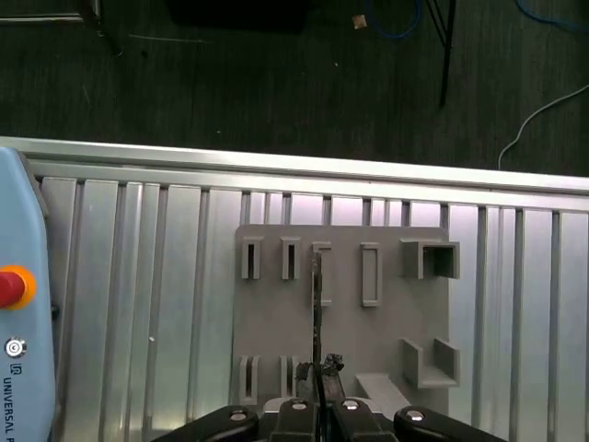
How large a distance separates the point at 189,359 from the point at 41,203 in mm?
191

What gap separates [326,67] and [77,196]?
3.359 ft

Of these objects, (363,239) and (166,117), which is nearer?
(363,239)

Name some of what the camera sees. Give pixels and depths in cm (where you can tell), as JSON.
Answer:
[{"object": "red stop button", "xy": [9, 287]}, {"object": "grey slotted holder", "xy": [386, 331], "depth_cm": 34.9}, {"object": "ram", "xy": [316, 295]}]

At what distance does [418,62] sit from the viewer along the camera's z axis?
120.9cm

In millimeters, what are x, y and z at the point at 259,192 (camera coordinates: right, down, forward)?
(-32, -32, 353)

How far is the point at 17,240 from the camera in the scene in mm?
300

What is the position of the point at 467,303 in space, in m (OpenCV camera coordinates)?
(0.173, 0.077, 0.360)

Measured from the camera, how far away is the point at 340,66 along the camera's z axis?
1191mm

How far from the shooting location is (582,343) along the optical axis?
36.6 cm

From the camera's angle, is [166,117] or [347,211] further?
[166,117]

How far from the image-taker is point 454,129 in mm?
1201

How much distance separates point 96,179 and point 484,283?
393 millimetres

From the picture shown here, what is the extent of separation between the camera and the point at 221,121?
1.16 metres

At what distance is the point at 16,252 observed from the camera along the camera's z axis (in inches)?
11.79

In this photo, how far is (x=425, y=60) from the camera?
1.21 metres

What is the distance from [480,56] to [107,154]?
1308mm

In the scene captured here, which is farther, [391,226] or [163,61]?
[163,61]
